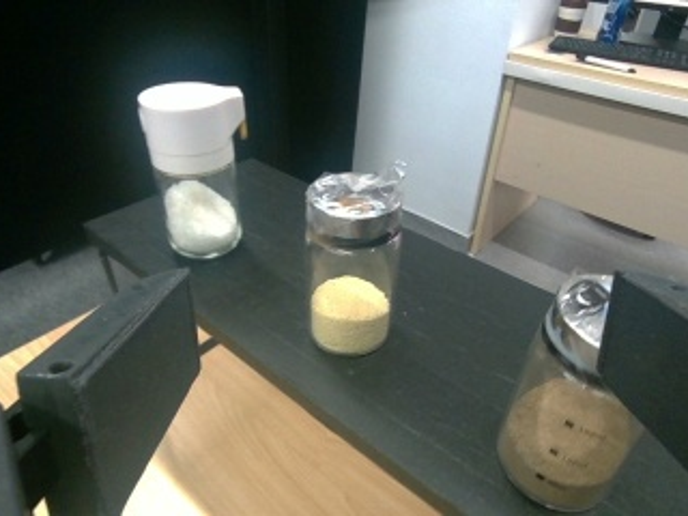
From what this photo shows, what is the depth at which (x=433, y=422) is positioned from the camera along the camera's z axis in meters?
0.265

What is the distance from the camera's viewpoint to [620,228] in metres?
2.094

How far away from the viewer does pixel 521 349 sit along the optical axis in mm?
312

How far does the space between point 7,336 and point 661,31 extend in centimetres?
245.5

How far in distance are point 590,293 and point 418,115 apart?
5.734ft

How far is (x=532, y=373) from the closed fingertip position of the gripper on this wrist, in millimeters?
129

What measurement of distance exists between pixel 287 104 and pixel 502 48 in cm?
74.2

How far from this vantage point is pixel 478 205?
1843 millimetres

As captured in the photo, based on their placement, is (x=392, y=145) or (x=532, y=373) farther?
(x=392, y=145)

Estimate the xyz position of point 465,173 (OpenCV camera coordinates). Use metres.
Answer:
(0.472, -0.329, 1.806)

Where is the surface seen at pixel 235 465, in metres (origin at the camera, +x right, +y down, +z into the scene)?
(-0.119, 0.229, 0.519)

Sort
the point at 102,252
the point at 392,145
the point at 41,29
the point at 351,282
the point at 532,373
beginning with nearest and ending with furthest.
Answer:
the point at 532,373 < the point at 351,282 < the point at 102,252 < the point at 41,29 < the point at 392,145

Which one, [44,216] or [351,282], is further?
[44,216]

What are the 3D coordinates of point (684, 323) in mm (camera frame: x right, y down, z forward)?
(55, 11, 74)

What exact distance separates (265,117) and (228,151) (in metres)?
1.329

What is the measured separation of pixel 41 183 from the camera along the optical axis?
1.222 meters

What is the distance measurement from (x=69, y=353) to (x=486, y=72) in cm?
172.6

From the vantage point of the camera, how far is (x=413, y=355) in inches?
12.04

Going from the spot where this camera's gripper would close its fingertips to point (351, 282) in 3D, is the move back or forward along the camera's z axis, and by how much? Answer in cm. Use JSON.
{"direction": "forward", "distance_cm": 15.6}

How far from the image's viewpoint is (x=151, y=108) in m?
0.315

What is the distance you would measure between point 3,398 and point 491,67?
5.139 ft

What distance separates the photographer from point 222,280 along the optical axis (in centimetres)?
36.7

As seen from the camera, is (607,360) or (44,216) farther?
(44,216)

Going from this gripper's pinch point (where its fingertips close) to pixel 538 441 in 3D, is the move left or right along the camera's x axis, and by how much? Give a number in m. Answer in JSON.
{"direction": "right", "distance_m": 0.077}

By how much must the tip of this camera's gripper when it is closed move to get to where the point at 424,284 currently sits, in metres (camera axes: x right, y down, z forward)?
(0.052, 0.014, 0.254)

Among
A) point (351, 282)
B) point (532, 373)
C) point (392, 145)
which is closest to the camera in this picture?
point (532, 373)

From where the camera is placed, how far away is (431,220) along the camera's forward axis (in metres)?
2.015
